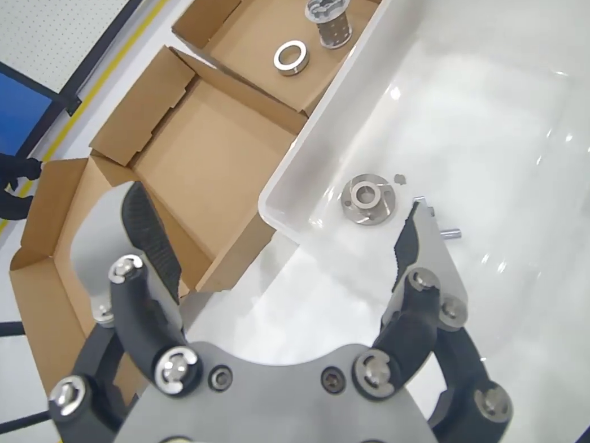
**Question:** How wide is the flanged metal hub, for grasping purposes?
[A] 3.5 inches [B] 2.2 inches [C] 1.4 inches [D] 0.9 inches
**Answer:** [B] 2.2 inches

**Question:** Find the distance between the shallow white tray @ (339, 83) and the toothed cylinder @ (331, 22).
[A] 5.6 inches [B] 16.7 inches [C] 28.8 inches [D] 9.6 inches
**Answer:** [A] 5.6 inches

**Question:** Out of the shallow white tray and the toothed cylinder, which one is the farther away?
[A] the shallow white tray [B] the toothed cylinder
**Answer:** [B] the toothed cylinder

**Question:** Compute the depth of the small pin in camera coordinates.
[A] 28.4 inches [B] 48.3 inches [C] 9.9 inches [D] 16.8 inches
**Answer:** [C] 9.9 inches

